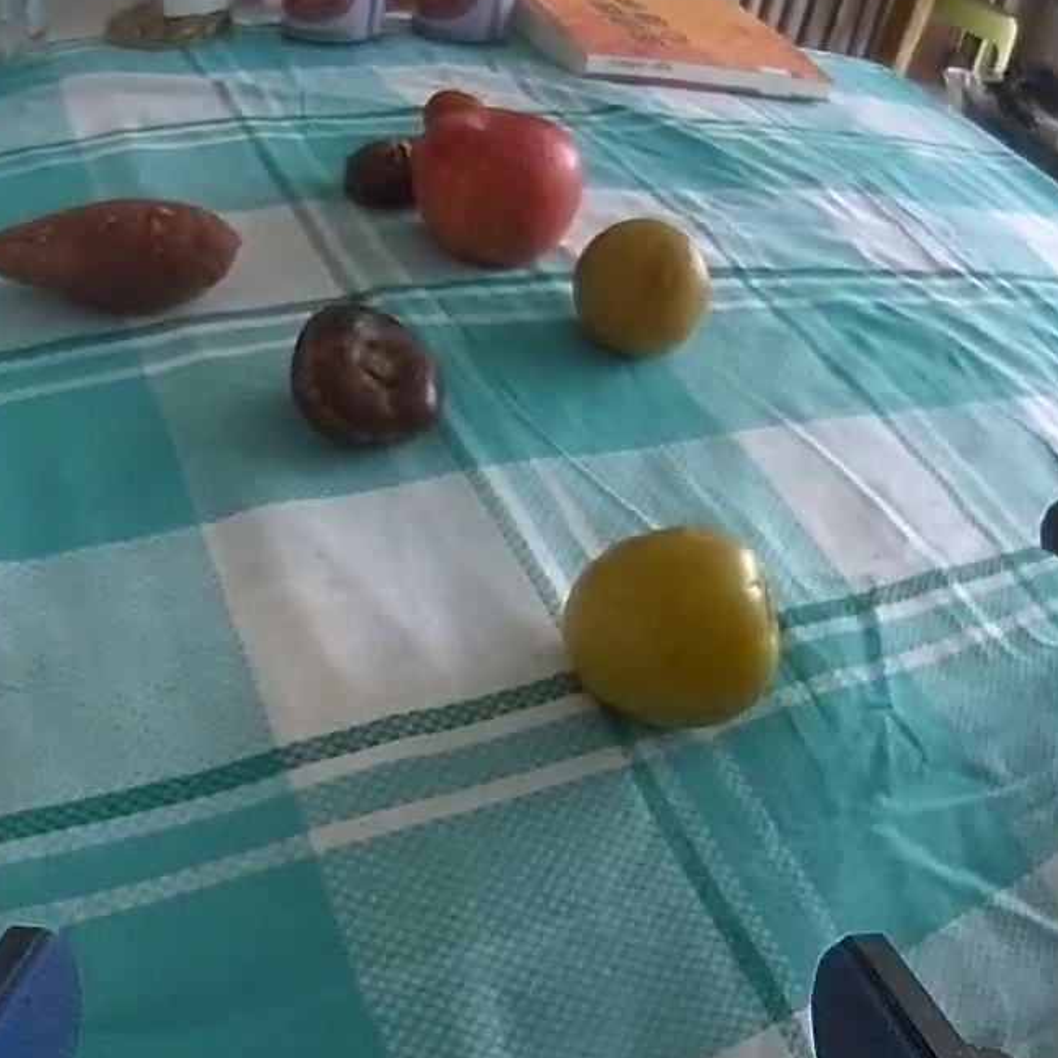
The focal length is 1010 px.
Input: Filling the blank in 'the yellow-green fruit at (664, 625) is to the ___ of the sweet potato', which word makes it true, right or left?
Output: Right.
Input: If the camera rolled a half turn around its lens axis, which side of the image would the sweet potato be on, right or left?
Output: Right.
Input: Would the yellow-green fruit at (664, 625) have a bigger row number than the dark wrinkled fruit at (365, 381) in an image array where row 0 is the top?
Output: Yes.
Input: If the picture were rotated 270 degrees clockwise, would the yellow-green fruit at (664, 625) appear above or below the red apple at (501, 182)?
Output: Above.
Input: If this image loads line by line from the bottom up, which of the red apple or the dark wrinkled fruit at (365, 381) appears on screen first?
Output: The dark wrinkled fruit.
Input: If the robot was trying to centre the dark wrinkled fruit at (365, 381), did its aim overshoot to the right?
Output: Yes.
